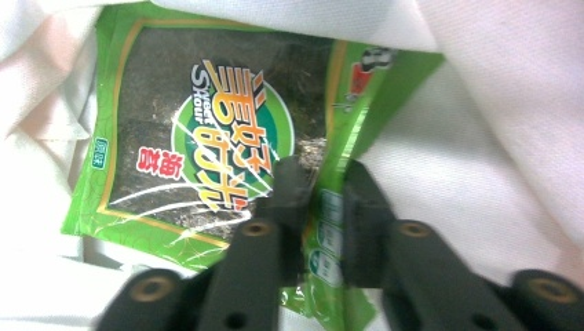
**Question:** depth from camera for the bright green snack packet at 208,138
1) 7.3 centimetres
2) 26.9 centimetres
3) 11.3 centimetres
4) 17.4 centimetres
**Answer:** 3)

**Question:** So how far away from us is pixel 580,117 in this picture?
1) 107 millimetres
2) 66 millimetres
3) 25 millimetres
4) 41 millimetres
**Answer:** 2)

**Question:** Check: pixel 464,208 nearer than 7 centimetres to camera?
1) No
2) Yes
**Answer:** 1)

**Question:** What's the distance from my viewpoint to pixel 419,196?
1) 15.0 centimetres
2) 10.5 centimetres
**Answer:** 2)

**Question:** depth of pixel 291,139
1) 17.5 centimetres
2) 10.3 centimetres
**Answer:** 2)

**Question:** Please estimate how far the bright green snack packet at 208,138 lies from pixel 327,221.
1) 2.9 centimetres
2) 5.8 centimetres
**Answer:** 2)

